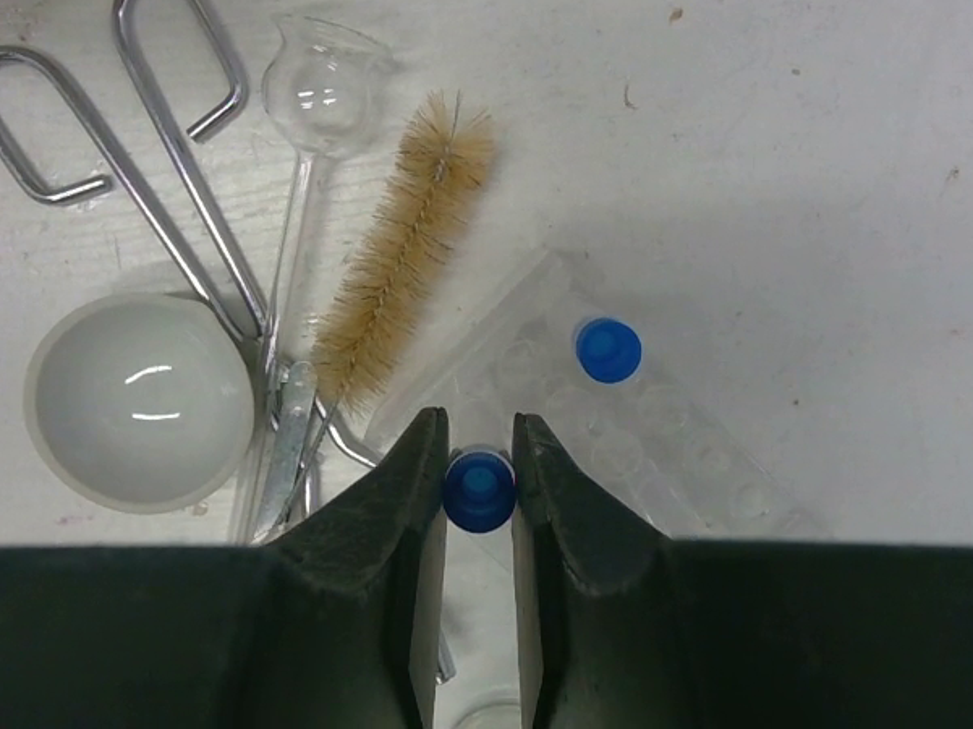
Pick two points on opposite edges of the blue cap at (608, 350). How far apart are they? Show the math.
Real size ≈ 2.0 cm
Edge pixels: (575, 350), (641, 350)
Apparent size = 641 − 575 = 66 px
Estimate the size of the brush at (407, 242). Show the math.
Real size ≈ 9.9 cm
Edge pixels: (336, 410), (460, 120)
Apparent size = √((460 − 336)² + (410 − 120)²) = 315 px
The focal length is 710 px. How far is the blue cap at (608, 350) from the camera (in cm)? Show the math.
Distance = focal length × real size ÷ apparent size = 710 × 2.0 ÷ 66 = 21.5 cm
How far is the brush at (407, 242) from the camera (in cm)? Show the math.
Distance = focal length × real size ÷ apparent size = 710 × 9.9 ÷ 315 = 22.3 cm
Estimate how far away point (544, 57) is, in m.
0.217
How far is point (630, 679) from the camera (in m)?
0.044
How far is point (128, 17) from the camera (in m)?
0.209
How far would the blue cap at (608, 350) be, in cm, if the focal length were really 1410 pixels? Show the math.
Distance = focal length × real size ÷ apparent size = 1410 × 2.0 ÷ 66 = 42.7 cm
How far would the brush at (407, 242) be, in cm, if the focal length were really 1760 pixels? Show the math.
Distance = focal length × real size ÷ apparent size = 1760 × 9.9 ÷ 315 = 55.3 cm
